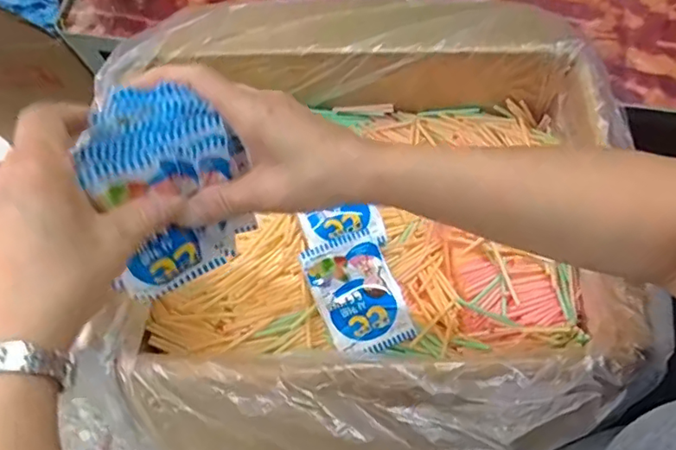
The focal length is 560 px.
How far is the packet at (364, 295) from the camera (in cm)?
47.9
